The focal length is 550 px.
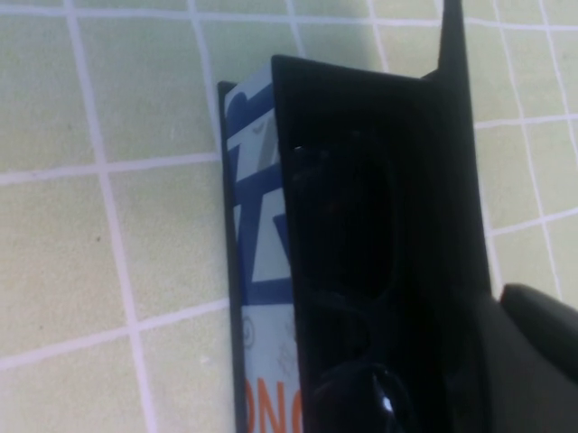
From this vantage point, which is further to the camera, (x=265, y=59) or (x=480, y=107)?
(x=480, y=107)

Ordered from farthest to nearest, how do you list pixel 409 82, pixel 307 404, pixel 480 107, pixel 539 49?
pixel 539 49
pixel 480 107
pixel 409 82
pixel 307 404

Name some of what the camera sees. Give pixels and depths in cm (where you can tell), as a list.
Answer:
- black glasses (348,234)
- case (257,234): 16.7 cm

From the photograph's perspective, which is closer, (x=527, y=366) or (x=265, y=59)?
(x=527, y=366)

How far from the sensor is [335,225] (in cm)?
19.4

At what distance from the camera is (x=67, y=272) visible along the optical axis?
0.159 meters

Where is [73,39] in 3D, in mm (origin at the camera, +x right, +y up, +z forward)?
(-66, 59, 171)

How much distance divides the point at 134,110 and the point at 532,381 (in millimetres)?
143

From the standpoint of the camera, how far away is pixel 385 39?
9.49 inches

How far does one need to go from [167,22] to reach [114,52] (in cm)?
2.3

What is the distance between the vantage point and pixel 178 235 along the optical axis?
0.178m

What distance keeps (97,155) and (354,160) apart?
0.089 m

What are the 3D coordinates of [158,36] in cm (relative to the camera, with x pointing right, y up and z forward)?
(-4.3, 6.5, 18.6)

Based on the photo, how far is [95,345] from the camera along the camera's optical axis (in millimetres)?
160

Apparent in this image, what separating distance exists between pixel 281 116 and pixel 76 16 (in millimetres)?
74

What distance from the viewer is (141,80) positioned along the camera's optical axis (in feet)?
0.592

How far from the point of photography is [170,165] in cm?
18.1

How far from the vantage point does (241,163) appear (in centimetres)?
17.9
